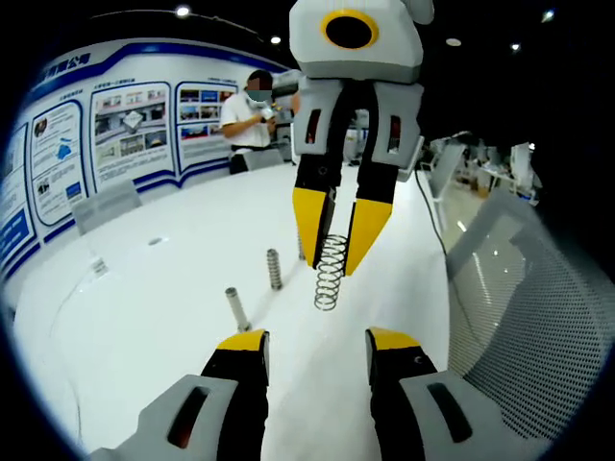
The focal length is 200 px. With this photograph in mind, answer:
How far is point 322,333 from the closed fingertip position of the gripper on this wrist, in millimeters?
99

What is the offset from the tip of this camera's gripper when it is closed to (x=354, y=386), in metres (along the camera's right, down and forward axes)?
(0.033, 0.076, 0.028)

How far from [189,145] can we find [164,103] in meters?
0.613

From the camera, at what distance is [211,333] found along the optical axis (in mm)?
192

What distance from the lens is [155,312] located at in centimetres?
20.5

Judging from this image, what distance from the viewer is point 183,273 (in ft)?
0.954

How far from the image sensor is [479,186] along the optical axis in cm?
386.1

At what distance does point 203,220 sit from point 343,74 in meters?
0.524

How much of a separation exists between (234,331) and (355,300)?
0.152 meters

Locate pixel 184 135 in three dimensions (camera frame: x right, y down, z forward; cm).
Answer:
(-140.4, -110.4, 170.6)

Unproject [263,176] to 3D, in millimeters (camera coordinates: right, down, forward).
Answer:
(-282, -345, 1103)

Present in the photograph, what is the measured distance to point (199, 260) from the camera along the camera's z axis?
32.7cm

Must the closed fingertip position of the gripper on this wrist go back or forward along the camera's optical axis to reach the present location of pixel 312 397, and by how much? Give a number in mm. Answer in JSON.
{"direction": "forward", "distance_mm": 20}

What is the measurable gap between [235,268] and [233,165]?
1.407m

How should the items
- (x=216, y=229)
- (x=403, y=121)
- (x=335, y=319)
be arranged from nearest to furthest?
(x=403, y=121) → (x=335, y=319) → (x=216, y=229)

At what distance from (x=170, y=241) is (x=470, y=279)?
61.8cm

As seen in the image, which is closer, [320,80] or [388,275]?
[320,80]

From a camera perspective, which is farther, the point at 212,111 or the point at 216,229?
the point at 212,111

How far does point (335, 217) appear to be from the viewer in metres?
0.504

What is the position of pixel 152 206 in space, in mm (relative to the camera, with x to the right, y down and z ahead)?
(-737, -140, 712)

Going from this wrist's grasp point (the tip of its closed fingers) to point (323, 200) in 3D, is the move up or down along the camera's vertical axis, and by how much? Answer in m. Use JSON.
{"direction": "up", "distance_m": 0.079}

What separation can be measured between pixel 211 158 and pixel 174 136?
592mm

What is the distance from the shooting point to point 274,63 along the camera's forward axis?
2400 mm

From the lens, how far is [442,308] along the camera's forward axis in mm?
219

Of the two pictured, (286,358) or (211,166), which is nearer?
(286,358)

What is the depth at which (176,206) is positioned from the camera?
0.657 meters

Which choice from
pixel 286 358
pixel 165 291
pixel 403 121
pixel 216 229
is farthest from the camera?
pixel 216 229
